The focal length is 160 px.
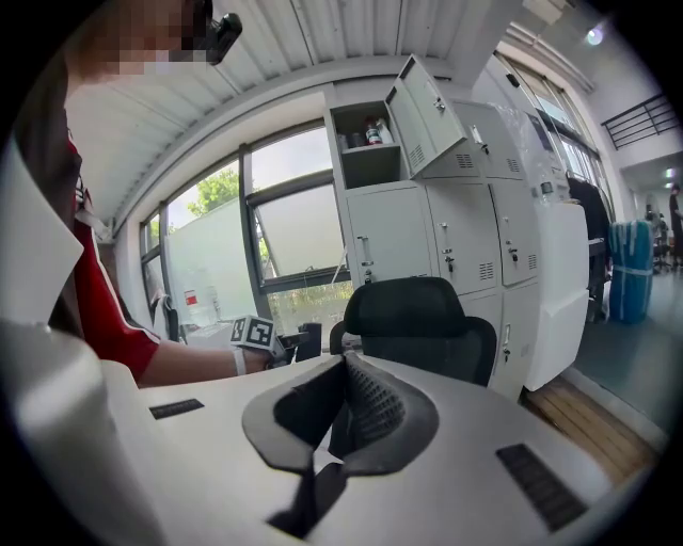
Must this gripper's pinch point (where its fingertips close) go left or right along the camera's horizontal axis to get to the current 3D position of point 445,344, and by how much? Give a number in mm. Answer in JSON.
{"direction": "right", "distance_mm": 305}

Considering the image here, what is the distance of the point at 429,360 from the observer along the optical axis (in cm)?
42.3

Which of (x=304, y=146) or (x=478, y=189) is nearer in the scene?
(x=478, y=189)

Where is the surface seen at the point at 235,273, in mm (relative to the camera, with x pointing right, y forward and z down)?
(-1104, 1470, -31)

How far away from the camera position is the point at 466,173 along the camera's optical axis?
19.16 inches

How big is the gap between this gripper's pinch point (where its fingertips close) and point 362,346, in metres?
0.48

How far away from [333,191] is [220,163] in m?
1.48

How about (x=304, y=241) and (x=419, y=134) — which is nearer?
(x=419, y=134)

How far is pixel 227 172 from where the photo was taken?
1403mm

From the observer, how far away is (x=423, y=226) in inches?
21.01

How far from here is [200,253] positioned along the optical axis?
1.53m

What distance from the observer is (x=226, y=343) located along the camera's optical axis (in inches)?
42.29

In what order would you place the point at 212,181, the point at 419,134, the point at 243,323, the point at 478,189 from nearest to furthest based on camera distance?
the point at 243,323 < the point at 419,134 < the point at 478,189 < the point at 212,181

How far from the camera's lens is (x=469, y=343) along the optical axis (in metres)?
0.38

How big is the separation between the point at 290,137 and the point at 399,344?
1989 mm

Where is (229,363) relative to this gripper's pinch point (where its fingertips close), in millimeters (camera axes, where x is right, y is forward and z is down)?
(-212, 146, 114)

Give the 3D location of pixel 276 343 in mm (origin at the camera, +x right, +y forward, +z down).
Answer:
(-144, 320, 145)

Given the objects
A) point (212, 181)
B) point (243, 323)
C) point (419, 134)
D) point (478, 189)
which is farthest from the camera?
point (212, 181)

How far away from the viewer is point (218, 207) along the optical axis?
1.45m

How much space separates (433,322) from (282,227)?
1.42 metres

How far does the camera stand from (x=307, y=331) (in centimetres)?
43.8

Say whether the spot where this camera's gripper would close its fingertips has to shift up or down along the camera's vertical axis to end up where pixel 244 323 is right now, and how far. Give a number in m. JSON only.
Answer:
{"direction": "down", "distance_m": 0.043}

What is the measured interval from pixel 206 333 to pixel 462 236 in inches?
64.66

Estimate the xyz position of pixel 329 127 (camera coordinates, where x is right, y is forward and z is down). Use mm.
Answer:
(-62, 541, -632)

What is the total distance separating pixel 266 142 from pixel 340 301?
5.964 ft

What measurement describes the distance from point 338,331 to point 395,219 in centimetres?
45.9

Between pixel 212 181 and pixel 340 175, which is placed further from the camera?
pixel 212 181
